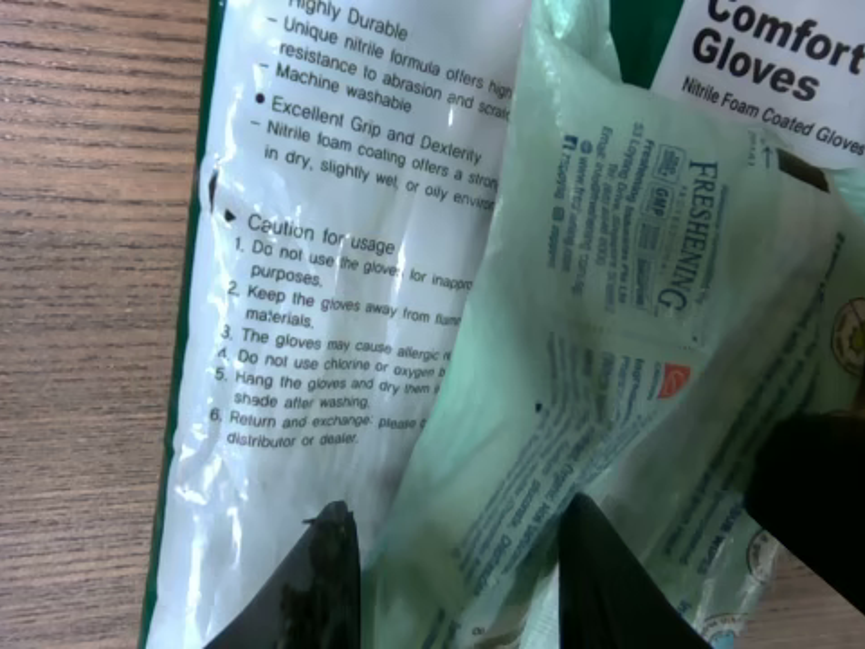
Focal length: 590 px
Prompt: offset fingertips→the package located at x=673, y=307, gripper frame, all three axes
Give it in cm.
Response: 2.9 to the right, 3.8 up and 0.4 forward

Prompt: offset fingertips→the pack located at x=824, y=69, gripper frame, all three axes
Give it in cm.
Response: 6.6 to the right, 6.8 up and 4.8 forward

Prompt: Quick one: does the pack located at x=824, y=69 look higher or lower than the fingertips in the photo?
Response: higher

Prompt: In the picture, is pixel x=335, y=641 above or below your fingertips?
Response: below

